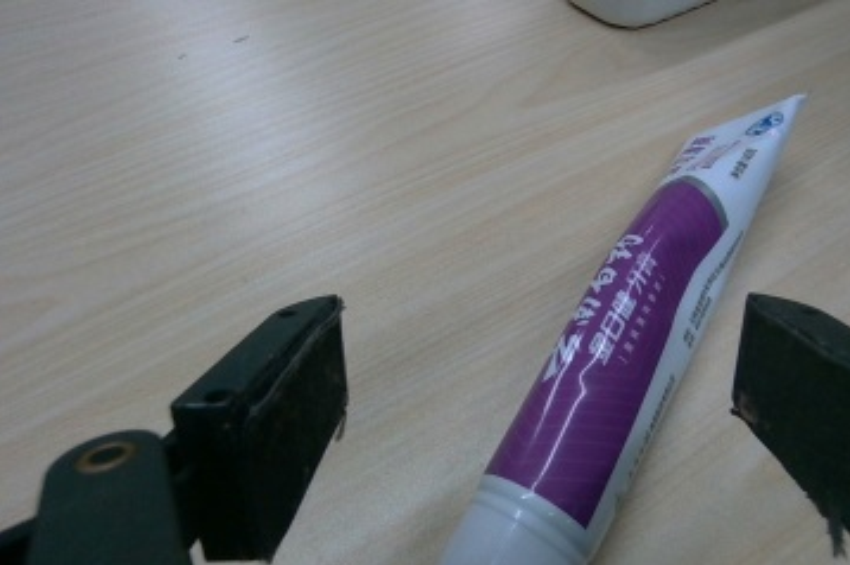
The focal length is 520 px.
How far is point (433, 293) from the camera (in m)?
0.17
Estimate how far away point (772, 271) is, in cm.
17.3
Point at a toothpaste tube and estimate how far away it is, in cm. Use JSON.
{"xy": [561, 468], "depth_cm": 10.9}
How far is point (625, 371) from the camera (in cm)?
12.2
